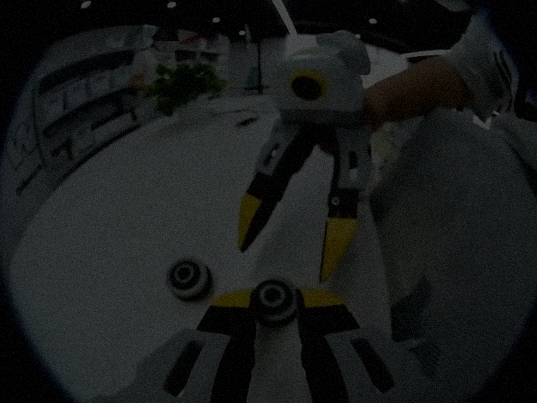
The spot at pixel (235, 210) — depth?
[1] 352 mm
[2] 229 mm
[2]
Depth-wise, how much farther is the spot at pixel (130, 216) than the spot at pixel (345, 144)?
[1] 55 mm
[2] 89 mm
[2]
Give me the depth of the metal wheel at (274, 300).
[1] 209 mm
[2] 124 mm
[2]
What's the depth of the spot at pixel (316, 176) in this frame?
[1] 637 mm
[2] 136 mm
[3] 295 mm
[3]
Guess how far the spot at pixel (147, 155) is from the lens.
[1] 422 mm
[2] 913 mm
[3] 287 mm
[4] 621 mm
[1]
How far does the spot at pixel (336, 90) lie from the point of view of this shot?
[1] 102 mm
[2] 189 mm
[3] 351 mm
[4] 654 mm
[1]
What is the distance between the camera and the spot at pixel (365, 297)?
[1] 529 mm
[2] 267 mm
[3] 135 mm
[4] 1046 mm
[3]
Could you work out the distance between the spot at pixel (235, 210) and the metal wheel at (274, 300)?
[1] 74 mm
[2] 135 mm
[2]
